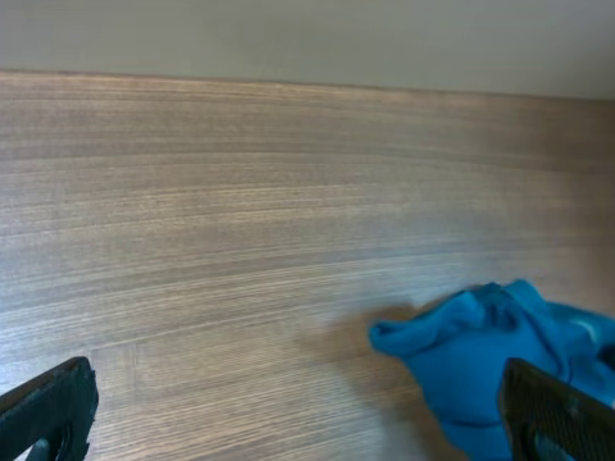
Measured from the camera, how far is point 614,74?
64.9cm

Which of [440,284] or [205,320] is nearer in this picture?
[205,320]

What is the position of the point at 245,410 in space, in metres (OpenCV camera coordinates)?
(-0.056, 0.163, 0.374)

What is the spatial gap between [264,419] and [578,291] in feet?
1.48

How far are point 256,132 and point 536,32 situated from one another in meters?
0.36

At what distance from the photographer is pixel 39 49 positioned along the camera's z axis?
1.268 feet

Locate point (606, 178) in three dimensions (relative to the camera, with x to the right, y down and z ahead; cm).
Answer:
(47.6, -8.3, 66.2)

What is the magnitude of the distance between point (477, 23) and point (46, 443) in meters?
0.54

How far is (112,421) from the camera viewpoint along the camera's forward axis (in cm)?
33.7

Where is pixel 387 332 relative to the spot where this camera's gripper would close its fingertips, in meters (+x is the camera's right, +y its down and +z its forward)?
(0.076, 0.060, 0.289)

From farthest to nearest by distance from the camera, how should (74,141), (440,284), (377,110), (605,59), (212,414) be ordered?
1. (605,59)
2. (377,110)
3. (440,284)
4. (74,141)
5. (212,414)

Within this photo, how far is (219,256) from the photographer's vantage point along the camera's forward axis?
1.356 feet

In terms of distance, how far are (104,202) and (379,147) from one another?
326 millimetres

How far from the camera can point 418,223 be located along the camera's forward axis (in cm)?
50.8

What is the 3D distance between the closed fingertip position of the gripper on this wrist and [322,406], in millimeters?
332

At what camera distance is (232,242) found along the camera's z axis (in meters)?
0.42

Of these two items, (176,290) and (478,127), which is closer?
(176,290)

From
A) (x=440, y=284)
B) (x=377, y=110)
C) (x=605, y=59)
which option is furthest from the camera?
(x=605, y=59)

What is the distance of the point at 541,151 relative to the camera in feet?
2.07

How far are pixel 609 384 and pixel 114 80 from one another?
613 mm

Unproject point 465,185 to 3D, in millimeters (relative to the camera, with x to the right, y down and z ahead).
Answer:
(211, -61, 556)

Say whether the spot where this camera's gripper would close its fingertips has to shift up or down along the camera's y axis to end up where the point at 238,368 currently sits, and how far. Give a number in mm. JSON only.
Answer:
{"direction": "down", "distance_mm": 94}

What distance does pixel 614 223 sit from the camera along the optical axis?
0.63 m

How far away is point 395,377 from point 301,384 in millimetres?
103

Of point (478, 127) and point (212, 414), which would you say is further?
point (478, 127)

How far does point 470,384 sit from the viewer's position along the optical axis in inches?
13.34

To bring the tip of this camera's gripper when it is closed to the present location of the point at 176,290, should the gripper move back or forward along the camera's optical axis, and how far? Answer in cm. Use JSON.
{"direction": "forward", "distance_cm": 29.4}
